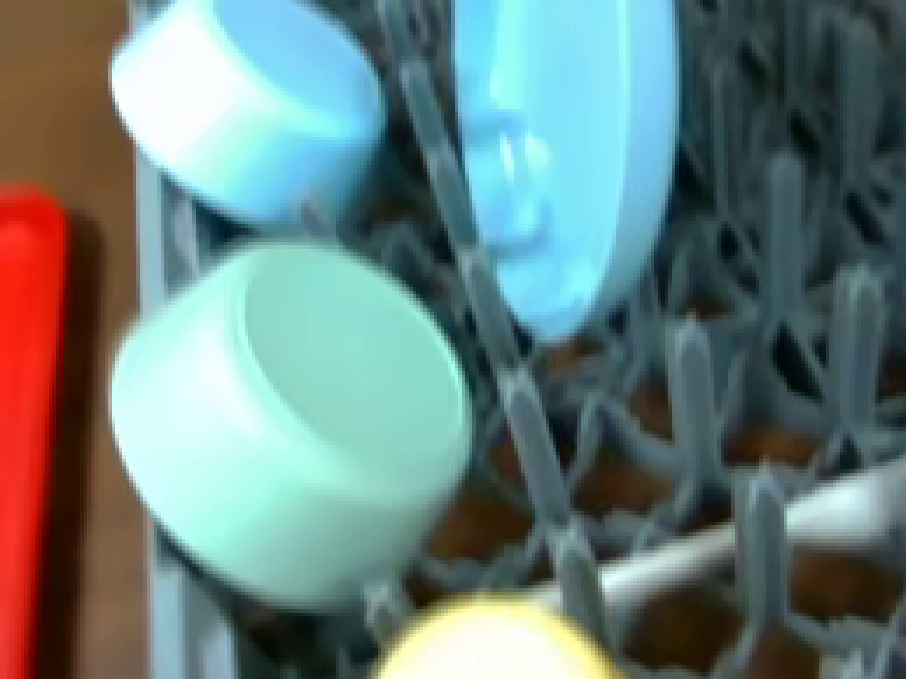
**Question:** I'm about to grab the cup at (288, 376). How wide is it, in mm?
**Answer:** 105

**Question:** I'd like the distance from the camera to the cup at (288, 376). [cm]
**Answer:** 33.0

